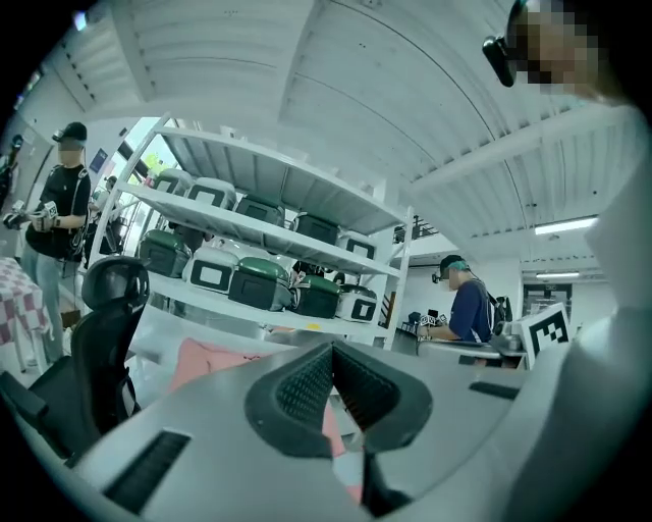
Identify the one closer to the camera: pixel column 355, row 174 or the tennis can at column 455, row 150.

I don't see the tennis can anywhere in the frame.

If I'm looking through this camera, how far away is pixel column 197, row 236 in m?

1.30 meters or so.

